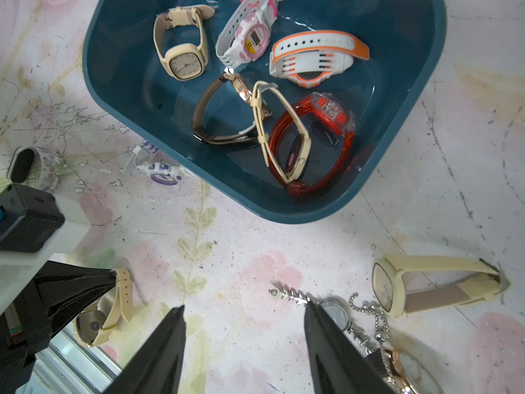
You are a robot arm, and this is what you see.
The lateral move that lines the hand up with the storage box near [108, 68] is 4.9 inches left.
The left/right displacement of the cream watch near [426, 286] relative to the tool tip is 5.7 inches right.
Right now, the chained pocket watch near [338, 308] is 5.0 inches from the gripper tips.
The storage box near [108, 68] sits 8.0 inches from the camera.
